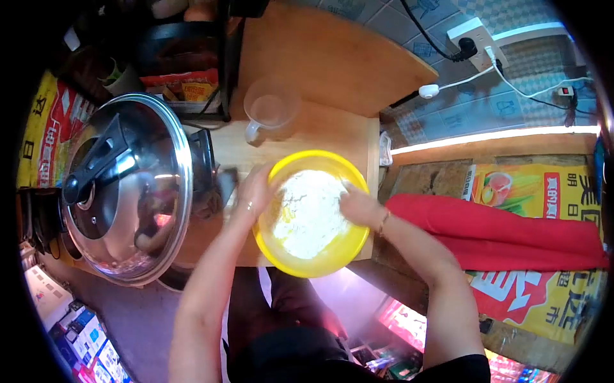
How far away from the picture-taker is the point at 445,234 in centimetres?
41.8

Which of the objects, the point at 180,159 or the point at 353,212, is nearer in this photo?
the point at 180,159

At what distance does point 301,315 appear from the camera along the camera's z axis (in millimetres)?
461

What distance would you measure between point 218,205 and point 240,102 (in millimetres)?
276

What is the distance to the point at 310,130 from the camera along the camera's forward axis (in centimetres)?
56.8

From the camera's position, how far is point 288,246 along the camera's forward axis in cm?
53.0

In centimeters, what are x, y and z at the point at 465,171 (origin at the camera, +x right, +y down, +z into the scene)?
(48.7, -9.2, 51.1)

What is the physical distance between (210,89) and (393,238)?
0.487m

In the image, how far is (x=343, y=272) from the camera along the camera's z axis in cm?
129.5

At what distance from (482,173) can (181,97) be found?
2.696ft

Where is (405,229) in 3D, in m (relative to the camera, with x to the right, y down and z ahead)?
(0.169, 0.058, 0.354)

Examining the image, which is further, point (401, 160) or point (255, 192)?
point (401, 160)

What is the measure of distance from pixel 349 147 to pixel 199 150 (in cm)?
49.3

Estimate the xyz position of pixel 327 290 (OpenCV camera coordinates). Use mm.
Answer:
(66, 650, 1304)

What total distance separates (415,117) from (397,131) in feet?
0.422

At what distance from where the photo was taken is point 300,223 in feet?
1.810

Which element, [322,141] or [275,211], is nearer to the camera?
[275,211]

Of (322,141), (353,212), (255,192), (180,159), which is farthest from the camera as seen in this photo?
(322,141)

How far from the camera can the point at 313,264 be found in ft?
1.599

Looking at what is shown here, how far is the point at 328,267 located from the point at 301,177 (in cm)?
25.1

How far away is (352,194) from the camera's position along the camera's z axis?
1.597ft

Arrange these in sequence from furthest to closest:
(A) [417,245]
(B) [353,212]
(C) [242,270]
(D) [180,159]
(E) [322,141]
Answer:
(C) [242,270], (E) [322,141], (B) [353,212], (A) [417,245], (D) [180,159]

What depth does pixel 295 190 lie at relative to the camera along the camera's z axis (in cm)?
53.6
